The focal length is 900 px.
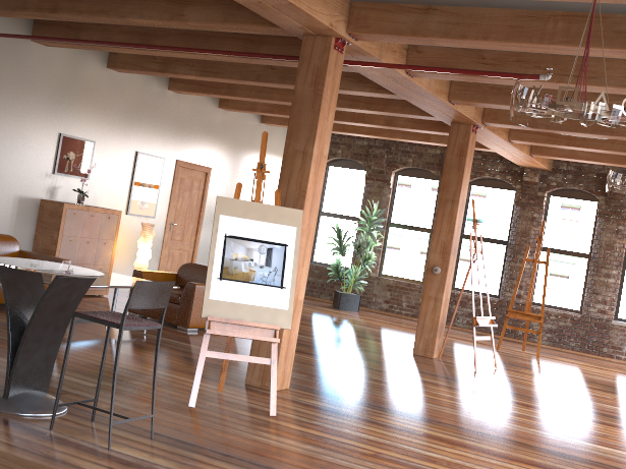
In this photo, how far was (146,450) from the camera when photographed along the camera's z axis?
532 centimetres

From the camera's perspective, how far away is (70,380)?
6838 millimetres

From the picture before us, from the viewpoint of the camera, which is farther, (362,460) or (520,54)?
(520,54)

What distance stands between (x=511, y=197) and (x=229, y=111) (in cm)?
535

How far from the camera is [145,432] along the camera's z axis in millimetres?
5700

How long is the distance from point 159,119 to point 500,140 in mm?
5094

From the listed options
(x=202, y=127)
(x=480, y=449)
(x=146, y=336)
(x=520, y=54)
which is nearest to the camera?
(x=480, y=449)

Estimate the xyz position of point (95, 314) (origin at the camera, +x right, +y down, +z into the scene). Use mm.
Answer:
(-1310, 483, 5445)

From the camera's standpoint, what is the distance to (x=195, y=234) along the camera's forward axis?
15108 mm

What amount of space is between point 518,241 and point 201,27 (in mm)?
9225

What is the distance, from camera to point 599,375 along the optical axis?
12866 millimetres

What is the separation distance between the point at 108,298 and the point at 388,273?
6539 mm

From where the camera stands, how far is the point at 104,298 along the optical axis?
1230cm

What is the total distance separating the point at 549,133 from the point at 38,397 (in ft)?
29.2

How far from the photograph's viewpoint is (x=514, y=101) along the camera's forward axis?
540cm

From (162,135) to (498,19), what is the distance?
7.73 meters

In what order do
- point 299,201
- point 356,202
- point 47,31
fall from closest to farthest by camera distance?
point 299,201
point 47,31
point 356,202

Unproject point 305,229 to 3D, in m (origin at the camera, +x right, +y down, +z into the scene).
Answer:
(-0.06, -0.04, 7.78)

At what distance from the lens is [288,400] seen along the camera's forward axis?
7.47 m

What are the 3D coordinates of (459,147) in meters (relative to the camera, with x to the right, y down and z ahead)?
(1.91, -1.14, 11.70)

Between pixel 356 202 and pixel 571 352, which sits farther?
pixel 356 202

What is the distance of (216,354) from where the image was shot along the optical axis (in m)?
6.76
